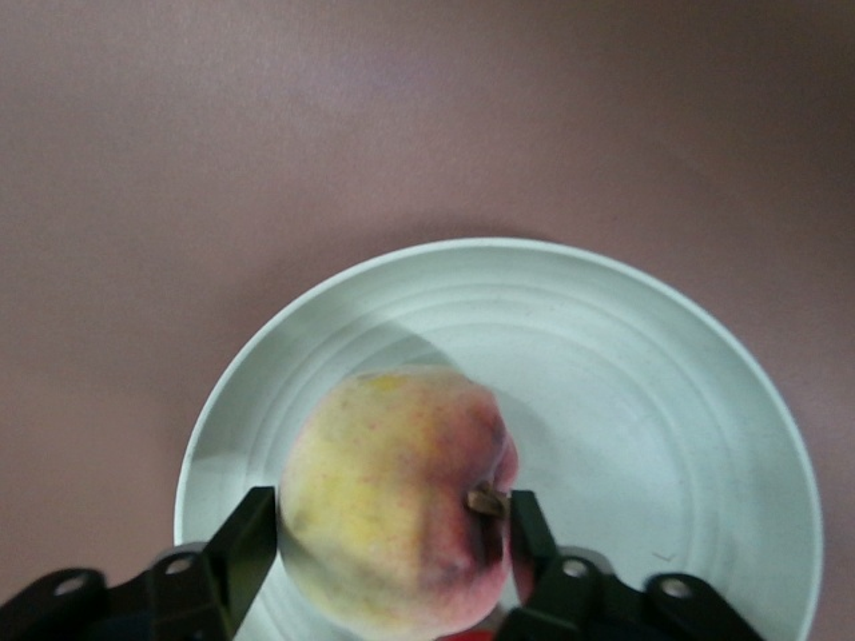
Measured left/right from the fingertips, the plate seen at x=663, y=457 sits 100 millimeters to the right.
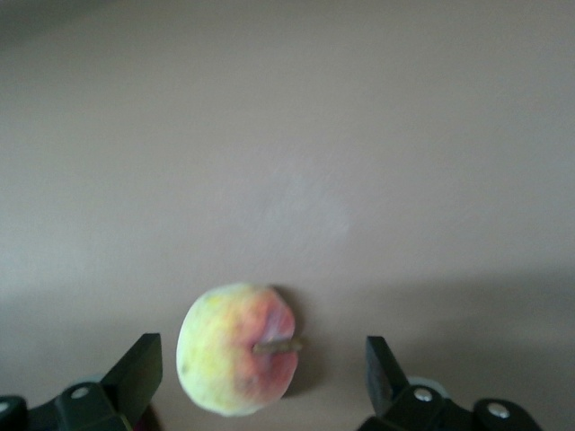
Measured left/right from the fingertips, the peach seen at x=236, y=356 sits 18 millimeters to the left.
